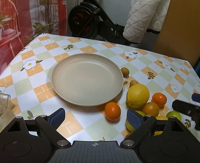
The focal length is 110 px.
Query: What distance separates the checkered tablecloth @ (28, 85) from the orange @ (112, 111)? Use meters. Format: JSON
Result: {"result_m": 0.241}
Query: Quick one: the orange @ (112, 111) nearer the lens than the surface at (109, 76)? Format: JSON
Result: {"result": true}
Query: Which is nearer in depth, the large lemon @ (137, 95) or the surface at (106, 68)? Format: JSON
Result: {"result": "large lemon @ (137, 95)"}
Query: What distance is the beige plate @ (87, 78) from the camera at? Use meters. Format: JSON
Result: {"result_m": 0.313}
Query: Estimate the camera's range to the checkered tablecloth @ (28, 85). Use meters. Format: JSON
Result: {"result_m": 0.272}
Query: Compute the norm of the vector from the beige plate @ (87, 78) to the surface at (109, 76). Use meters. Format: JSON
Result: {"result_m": 0.066}
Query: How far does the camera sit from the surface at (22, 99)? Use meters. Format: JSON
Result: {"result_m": 0.240}
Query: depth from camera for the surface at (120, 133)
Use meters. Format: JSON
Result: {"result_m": 0.222}
